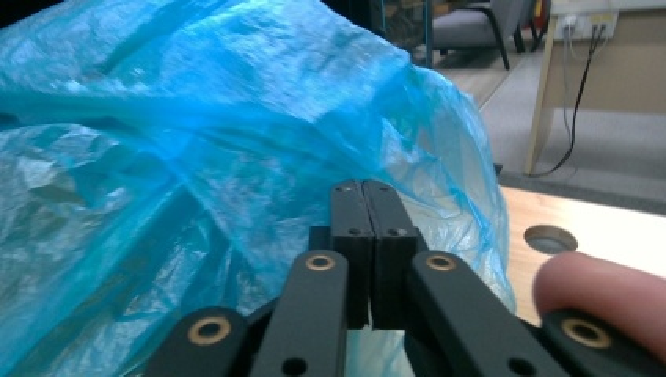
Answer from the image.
[INFO] Distance (the spot at column 591, row 88, the bag near column 195, row 118): 1.553 m.
[INFO] the spot at column 500, row 146 / the spot at column 308, row 349 distance: 2.030 m.
[INFO] the spot at column 500, row 146/the spot at column 49, row 99 closer to camera: The spot at column 49, row 99.
[INFO] further back: the spot at column 649, row 168 or the bag near column 195, row 118: The spot at column 649, row 168.
[INFO] estimated 3D distance, the spot at column 649, row 168 to the spot at column 49, row 99: 2.006 m.
[INFO] depth to the spot at column 591, row 88: 1.247 m.
[INFO] the spot at column 308, row 349 depth: 0.049 m.
[INFO] further back: the spot at column 379, row 212 or the spot at column 252, row 164: The spot at column 252, row 164.
